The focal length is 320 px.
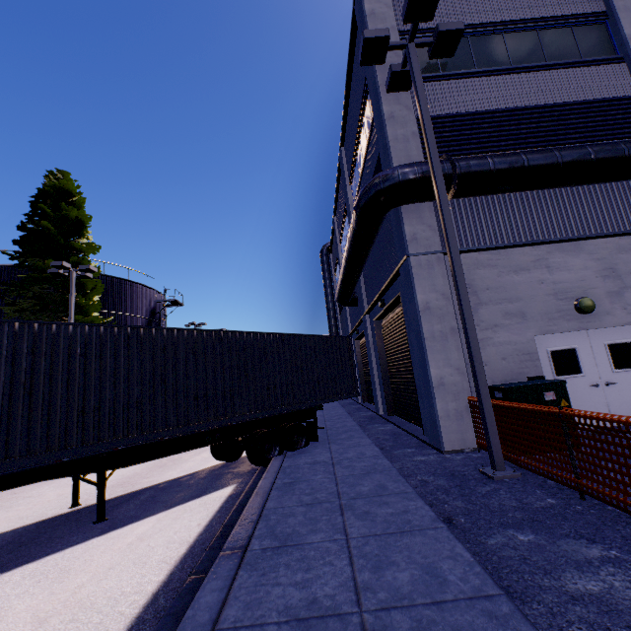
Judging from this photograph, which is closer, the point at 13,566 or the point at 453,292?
the point at 13,566

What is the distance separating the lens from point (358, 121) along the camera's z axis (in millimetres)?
13805

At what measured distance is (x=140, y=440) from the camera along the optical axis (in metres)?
6.37

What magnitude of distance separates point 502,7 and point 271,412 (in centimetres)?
1506

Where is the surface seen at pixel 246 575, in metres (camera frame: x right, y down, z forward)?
(-0.73, 2.78, 3.38)

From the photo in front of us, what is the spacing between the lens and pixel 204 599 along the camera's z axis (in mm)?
3018

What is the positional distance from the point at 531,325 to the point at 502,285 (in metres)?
1.30

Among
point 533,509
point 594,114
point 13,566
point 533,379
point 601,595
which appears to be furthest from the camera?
point 594,114

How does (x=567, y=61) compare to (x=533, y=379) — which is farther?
(x=567, y=61)

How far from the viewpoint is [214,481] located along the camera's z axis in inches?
312

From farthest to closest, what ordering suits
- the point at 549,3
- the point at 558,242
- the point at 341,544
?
the point at 549,3
the point at 558,242
the point at 341,544

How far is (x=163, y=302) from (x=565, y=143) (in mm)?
32776

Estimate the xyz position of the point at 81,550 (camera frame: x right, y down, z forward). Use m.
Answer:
(-3.70, 3.71, 4.98)

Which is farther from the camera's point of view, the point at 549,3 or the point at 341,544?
the point at 549,3

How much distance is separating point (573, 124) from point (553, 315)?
20.0 feet

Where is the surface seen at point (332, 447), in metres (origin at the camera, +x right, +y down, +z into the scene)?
(0.50, 3.78, 9.07)

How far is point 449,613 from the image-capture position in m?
2.55

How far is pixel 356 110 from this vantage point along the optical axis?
14.0 meters

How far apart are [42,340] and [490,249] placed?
10422 mm

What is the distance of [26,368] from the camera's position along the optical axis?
5316mm

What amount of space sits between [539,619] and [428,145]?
7.86 m

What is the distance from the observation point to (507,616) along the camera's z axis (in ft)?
8.05

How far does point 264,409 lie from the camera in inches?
350
